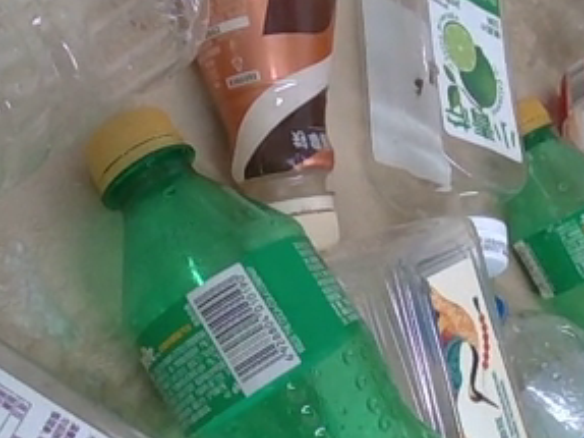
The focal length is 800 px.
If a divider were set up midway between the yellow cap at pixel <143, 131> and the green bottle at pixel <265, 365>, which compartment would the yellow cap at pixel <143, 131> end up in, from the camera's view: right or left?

left

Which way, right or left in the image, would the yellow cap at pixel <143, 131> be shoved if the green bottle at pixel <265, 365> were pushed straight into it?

left

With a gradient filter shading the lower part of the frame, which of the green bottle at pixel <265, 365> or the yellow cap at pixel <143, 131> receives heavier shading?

the green bottle

